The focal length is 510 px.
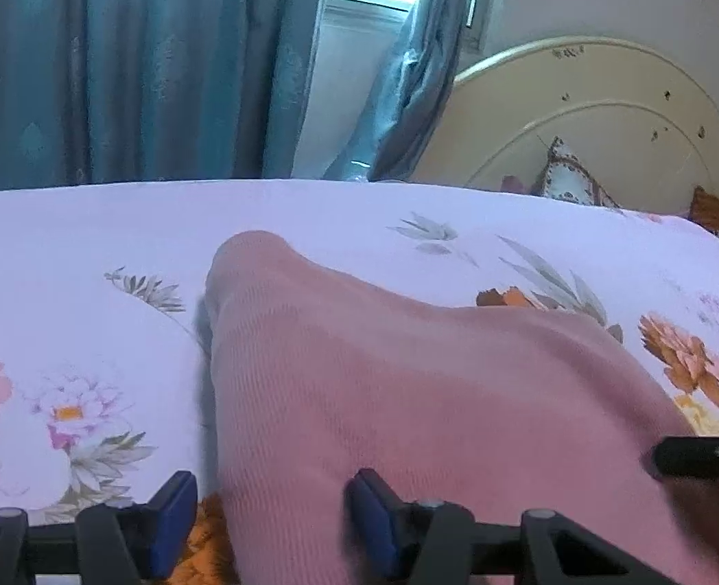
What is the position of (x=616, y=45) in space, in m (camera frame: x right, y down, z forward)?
(0.841, -0.801, 1.347)

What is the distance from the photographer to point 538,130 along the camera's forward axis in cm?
144.1

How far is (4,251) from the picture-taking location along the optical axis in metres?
0.296

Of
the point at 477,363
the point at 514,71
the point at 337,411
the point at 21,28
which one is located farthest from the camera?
the point at 514,71

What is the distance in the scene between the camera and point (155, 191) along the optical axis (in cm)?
41.1

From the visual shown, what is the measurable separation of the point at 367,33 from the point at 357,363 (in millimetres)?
1271

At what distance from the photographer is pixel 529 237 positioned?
1.563 ft

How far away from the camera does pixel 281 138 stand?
1181 millimetres

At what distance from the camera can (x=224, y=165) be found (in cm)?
119.5

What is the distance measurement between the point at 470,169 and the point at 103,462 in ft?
4.620

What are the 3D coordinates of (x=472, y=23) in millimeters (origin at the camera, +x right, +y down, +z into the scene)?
(354, -793, 1331)

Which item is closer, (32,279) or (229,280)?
(229,280)

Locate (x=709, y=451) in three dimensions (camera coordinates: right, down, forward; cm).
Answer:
(15.5, 6.0, 17.6)

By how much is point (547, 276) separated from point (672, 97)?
5.274 feet

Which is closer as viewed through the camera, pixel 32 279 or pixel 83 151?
pixel 32 279

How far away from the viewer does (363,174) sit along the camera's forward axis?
1264 millimetres

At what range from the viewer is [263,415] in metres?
0.163

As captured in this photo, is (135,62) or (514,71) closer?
(135,62)

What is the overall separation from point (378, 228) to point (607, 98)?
4.662 feet

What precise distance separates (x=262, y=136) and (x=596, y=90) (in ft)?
3.435

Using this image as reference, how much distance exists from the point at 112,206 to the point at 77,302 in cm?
14.0

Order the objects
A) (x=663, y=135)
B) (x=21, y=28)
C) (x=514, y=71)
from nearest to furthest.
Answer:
1. (x=21, y=28)
2. (x=514, y=71)
3. (x=663, y=135)

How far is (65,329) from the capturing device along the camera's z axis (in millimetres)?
242
